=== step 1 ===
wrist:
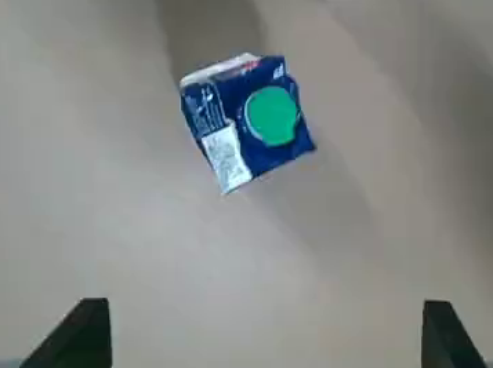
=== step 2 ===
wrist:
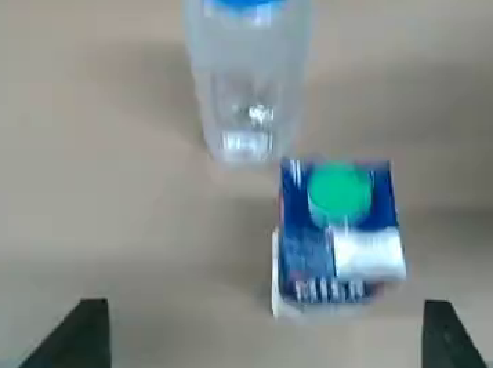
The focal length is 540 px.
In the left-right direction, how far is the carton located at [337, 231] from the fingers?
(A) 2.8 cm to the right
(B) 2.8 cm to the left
A
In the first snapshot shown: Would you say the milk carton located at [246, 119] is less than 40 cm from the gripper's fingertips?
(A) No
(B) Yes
B
